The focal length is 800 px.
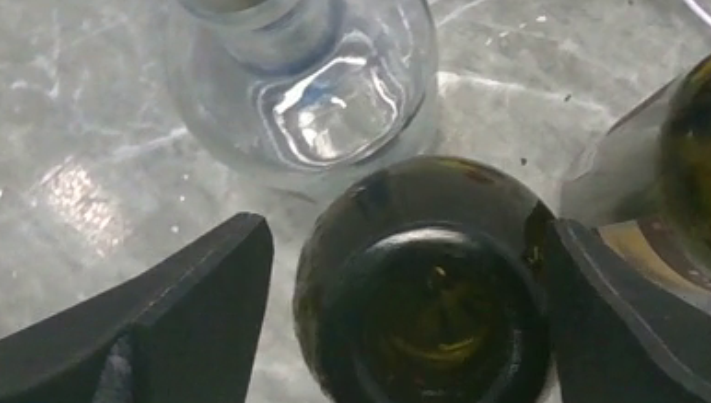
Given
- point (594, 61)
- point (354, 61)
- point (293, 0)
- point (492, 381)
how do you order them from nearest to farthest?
point (492, 381) → point (293, 0) → point (354, 61) → point (594, 61)

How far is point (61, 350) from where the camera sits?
89 millimetres

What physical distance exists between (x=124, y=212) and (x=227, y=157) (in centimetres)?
15.3

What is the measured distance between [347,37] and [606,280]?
146 millimetres

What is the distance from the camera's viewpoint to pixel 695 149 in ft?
0.644

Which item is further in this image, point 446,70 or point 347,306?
point 446,70

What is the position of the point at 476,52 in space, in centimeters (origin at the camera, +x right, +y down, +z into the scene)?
(6.1, -7.5, 39.5)

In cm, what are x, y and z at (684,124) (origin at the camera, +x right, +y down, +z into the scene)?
(8.6, -2.0, 20.1)

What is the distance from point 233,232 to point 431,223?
4.5 cm

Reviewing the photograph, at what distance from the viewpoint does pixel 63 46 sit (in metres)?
0.417

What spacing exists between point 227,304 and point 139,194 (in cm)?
29.4

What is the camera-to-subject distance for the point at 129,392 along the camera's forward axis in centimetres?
9.0

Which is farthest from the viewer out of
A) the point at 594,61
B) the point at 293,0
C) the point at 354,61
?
the point at 594,61

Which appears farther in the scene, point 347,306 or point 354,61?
point 354,61

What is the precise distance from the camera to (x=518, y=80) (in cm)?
39.2

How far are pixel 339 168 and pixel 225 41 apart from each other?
0.083 m

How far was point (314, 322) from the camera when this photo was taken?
0.106 m

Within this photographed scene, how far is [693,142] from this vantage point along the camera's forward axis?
196 mm

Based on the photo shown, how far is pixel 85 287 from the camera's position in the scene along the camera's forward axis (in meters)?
0.407

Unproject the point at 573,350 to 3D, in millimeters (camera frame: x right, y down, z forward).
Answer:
(32, 21, 115)

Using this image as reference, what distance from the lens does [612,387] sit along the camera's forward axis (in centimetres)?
9.2

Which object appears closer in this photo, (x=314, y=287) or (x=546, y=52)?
(x=314, y=287)

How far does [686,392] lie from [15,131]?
1.325 ft
